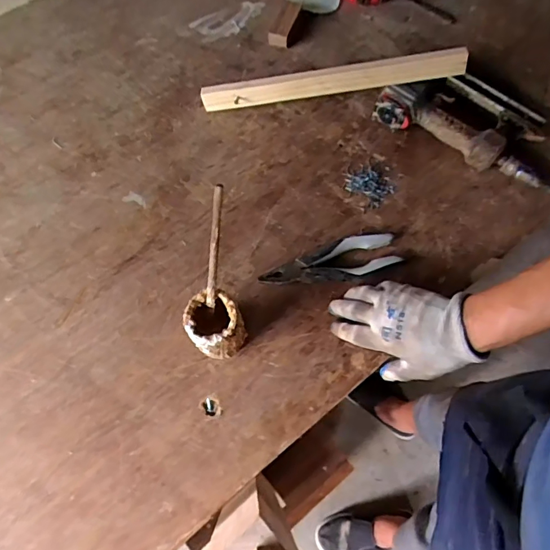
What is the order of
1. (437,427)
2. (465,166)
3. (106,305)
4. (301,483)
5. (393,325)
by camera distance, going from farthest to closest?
(301,483) > (437,427) > (465,166) > (106,305) > (393,325)

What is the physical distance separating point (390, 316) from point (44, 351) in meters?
0.433

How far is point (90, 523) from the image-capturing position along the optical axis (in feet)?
1.658

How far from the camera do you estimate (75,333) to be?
0.578 metres

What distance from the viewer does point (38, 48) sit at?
708 mm

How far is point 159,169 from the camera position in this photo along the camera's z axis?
65.9 cm

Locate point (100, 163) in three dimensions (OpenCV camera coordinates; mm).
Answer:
(-256, -164, 658)

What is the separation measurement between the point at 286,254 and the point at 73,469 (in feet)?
1.230

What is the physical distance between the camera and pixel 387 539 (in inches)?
41.50

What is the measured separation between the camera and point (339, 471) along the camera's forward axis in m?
1.000

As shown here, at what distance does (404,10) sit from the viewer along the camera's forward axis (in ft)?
2.363

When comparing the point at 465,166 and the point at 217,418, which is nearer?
the point at 217,418

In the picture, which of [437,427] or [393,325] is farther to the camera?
[437,427]

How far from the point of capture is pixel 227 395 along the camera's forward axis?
557 mm

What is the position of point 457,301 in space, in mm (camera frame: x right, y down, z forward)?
(196, 29, 483)

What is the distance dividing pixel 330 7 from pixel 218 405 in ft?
2.236

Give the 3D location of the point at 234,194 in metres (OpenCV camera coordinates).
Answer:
(-0.058, -0.116, 0.649)

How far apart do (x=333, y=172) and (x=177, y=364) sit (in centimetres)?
35.2

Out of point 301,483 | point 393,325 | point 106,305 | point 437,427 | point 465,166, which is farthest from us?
point 301,483

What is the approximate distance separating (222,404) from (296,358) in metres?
0.110

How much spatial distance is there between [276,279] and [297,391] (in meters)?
0.148

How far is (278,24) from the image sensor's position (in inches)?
27.99

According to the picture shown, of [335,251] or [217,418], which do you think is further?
[335,251]
